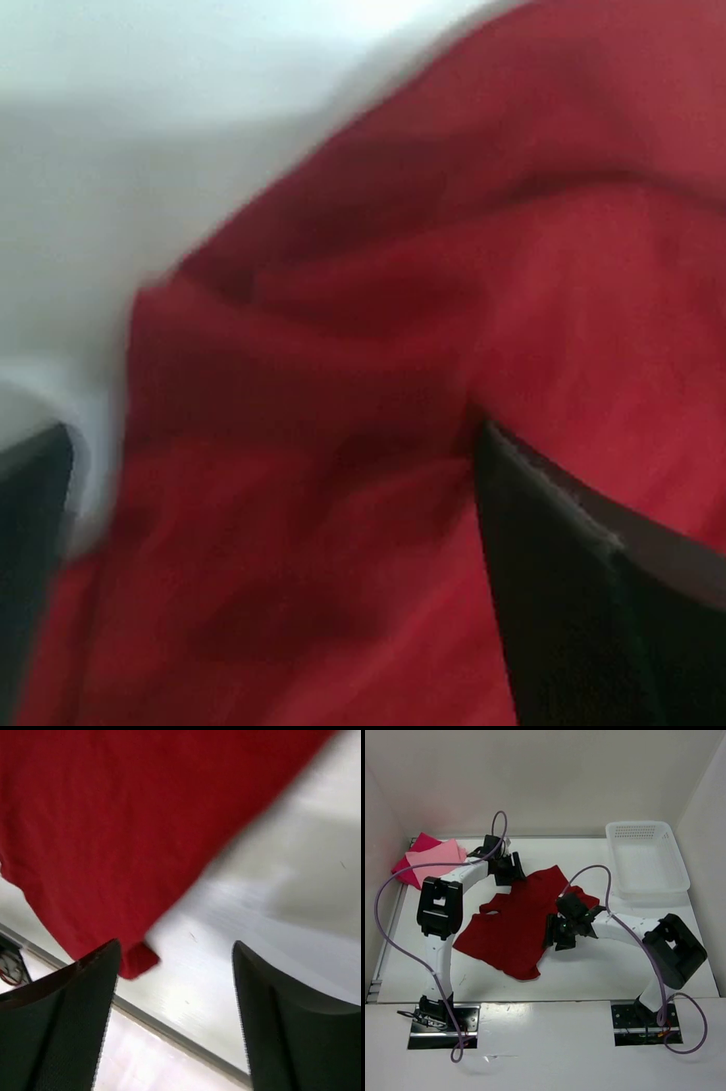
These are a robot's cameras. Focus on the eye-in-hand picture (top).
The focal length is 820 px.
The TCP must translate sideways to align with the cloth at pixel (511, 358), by five centimetres to the right.
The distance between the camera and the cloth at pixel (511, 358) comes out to sixteen centimetres.
